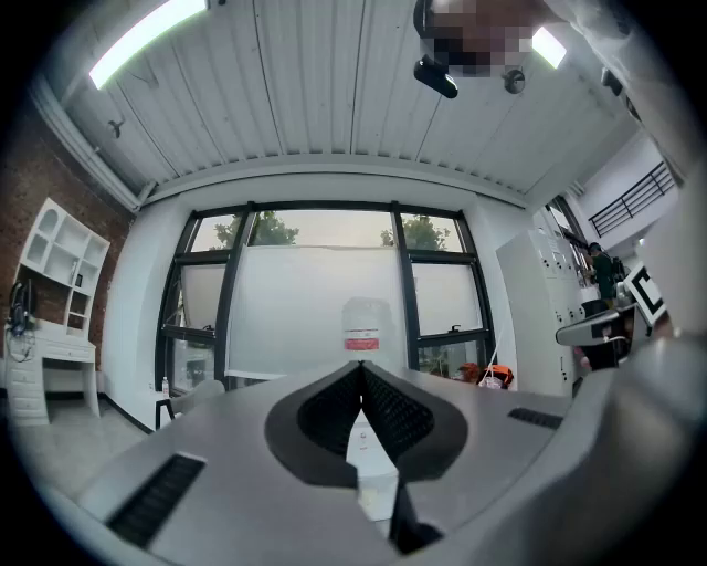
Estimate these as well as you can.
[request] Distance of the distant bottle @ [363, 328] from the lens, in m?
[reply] 0.780
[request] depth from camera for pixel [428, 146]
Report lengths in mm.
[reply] 1347
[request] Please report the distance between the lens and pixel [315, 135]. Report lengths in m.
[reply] 1.255
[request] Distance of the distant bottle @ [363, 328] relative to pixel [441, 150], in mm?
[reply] 1923
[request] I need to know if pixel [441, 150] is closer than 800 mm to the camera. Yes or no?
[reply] no
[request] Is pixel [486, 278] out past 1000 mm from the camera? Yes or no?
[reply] yes
